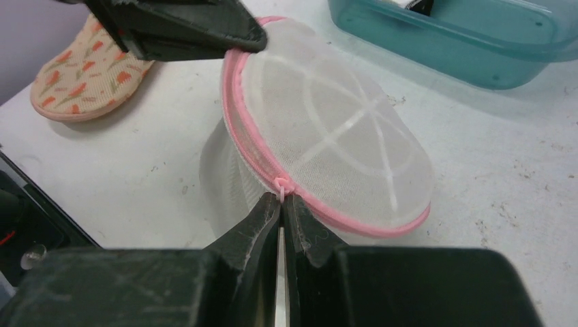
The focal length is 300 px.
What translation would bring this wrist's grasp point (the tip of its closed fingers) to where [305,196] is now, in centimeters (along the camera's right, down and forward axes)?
(1.2, -0.1, 0.0)

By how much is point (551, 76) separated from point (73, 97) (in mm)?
647

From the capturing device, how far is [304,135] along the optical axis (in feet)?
0.557

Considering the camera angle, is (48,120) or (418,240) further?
(48,120)

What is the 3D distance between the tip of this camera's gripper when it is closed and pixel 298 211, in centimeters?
3.5

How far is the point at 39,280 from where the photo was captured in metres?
0.031

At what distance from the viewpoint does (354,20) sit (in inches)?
17.10

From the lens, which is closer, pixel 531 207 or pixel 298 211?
pixel 298 211

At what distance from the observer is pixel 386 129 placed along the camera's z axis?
209mm

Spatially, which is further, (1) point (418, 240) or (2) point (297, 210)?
(1) point (418, 240)

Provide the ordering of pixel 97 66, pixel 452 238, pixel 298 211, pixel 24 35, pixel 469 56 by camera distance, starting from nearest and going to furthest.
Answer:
1. pixel 298 211
2. pixel 452 238
3. pixel 469 56
4. pixel 97 66
5. pixel 24 35

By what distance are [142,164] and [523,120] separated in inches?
18.88

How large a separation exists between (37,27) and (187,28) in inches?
22.90

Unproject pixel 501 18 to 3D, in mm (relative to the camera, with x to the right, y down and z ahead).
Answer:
(317, -215, 432)

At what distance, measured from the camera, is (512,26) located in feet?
1.380

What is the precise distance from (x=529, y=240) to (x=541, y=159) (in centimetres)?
9.7

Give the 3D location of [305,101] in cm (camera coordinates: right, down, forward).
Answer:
(1.2, -3.8, 18.2)

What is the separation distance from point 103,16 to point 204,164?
231 millimetres

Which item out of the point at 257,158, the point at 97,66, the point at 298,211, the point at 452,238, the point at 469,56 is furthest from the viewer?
the point at 97,66

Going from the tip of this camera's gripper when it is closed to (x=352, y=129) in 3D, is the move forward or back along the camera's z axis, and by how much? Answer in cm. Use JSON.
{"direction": "forward", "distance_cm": 3.9}

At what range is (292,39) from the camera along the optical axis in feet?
0.684

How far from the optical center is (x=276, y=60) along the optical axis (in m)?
0.189

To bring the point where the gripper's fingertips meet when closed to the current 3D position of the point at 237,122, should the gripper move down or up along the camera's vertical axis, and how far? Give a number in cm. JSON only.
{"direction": "up", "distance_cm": 4.0}

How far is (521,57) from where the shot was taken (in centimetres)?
29.3

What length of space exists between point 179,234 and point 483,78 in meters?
0.409

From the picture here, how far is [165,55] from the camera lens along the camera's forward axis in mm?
193

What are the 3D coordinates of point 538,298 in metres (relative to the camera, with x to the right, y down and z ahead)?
(0.218, 0.118, 0.254)
